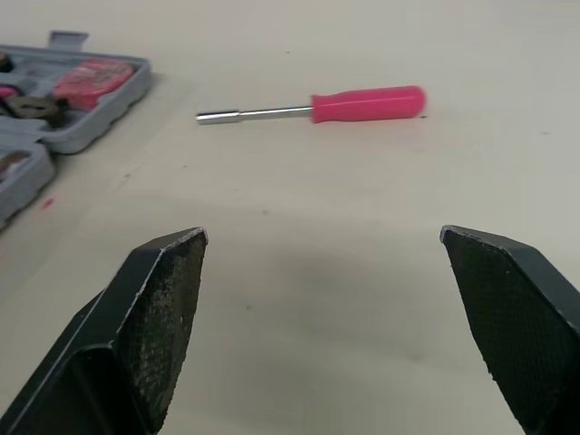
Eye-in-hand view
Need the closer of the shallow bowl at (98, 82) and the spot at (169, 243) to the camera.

no shallow bowl in this image

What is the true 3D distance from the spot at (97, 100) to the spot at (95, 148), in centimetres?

4.6

